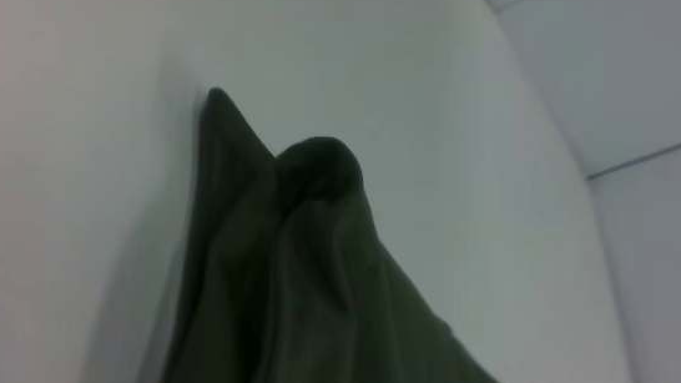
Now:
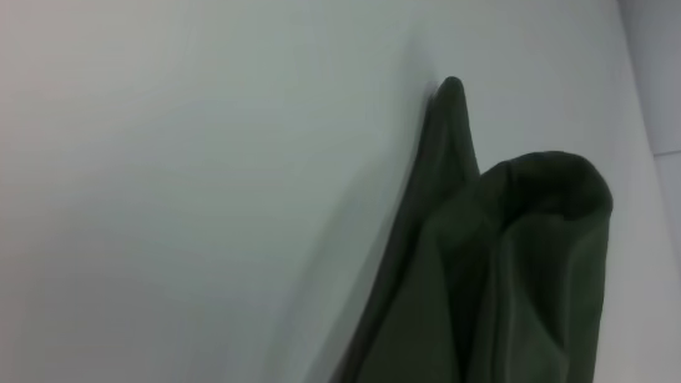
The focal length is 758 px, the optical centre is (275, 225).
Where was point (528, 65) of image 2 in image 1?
[314, 15]
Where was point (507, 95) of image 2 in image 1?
[294, 60]
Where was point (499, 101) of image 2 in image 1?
[286, 71]
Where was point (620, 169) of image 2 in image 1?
[454, 51]
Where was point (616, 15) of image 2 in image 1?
out of view
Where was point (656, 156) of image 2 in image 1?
[498, 14]
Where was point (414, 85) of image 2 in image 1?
[180, 113]
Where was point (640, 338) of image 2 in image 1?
[510, 200]
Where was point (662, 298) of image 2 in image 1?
[533, 147]
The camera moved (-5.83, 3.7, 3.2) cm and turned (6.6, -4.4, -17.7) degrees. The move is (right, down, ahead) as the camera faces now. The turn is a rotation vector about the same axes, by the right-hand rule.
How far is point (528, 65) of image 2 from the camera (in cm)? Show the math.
Same point in image 1: (314, 15)
Lens distortion: small
Without the rotation = (314, 15) rotated by (-6.6, 4.4, 17.7) degrees = (418, 134)
Shift in x = 418 - 528 = -110 px
Pixels from centre = 418 - 275 = 143 px
Depth = (focal length · move right - pixels from centre · move ahead) / shift = (758 · (-5.83) - 143 · 3.2) / (-110) = (-4419.14 - 457.6) / (-110) = -4876.74 / (-110) = 44.3 cm
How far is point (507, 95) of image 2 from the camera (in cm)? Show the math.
Same point in image 1: (294, 60)
Lens distortion: small
Without the rotation = (294, 60) rotated by (-6.6, 4.4, 17.7) degrees = (386, 170)
Shift in x = 386 - 507 = -121 px
Pixels from centre = 386 - 275 = 111 px
Depth = (focal length · move right - pixels from centre · move ahead) / shift = (758 · (-5.83) - 111 · 3.2) / (-121) = (-4419.14 - 355.2) / (-121) = -4774.34 / (-121) = 39.5 cm
